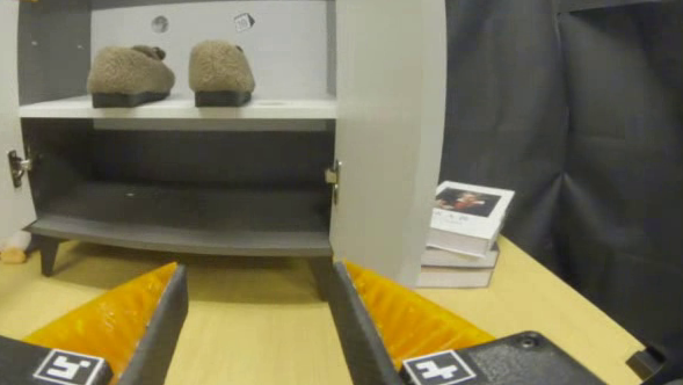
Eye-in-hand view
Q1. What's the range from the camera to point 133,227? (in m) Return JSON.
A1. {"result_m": 0.48}

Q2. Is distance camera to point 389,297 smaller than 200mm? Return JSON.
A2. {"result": true}

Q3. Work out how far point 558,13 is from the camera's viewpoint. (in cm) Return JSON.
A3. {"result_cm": 88}

